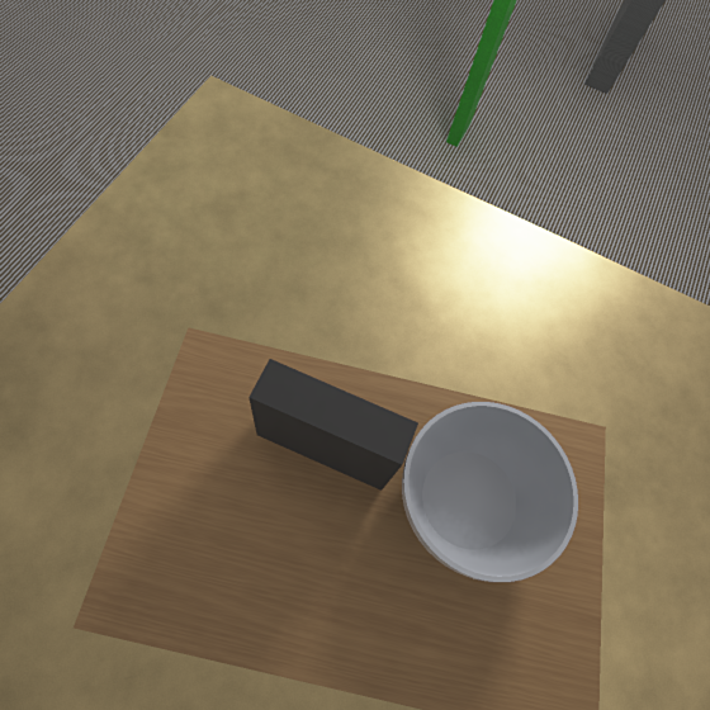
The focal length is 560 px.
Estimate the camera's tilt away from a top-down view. Roughly 24°.
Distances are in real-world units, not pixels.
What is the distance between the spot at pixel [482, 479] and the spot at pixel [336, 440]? Roughly 16 cm.
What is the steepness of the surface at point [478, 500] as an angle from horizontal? Roughly 0°.
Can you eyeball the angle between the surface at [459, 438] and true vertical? Roughly 33°.
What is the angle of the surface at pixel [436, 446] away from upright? Roughly 33°.
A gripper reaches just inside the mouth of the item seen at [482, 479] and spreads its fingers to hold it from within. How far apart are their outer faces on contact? Roughly 13 cm.
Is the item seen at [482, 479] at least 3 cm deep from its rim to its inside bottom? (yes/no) Yes.
